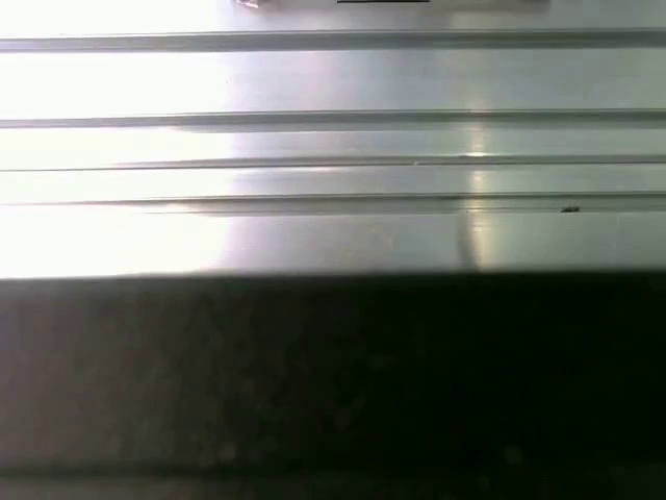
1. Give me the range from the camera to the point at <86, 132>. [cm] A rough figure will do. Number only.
20
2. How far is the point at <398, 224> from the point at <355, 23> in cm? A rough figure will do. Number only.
10
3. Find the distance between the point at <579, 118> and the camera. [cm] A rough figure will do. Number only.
20
